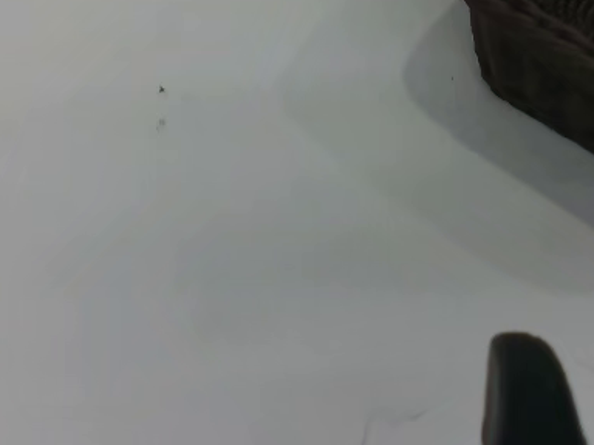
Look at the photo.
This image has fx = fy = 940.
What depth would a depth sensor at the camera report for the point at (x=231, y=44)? 51.9 cm.
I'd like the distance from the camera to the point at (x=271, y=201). 47.8 cm.
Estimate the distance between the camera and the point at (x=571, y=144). 47.9 cm.
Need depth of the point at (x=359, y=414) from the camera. 42.9 cm.
